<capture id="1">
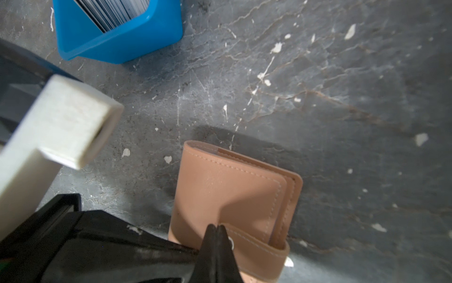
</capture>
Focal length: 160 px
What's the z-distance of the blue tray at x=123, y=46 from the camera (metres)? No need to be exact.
~0.12 m
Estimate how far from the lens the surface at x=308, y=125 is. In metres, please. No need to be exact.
~0.10 m
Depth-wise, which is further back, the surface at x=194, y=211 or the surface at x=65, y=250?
the surface at x=194, y=211
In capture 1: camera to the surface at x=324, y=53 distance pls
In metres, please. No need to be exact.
~0.09 m
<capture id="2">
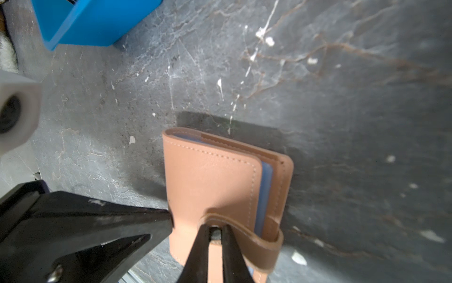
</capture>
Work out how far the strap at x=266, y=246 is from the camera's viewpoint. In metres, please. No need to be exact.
~0.08 m
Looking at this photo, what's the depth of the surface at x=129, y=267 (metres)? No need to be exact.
~0.11 m
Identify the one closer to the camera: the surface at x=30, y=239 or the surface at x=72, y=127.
the surface at x=30, y=239
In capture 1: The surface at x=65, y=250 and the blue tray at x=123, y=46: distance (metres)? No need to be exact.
~0.12 m
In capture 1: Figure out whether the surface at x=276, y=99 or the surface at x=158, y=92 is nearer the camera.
the surface at x=276, y=99
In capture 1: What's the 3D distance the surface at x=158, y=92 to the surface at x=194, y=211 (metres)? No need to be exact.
~0.10 m
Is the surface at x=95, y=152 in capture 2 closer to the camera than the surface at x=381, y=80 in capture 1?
no
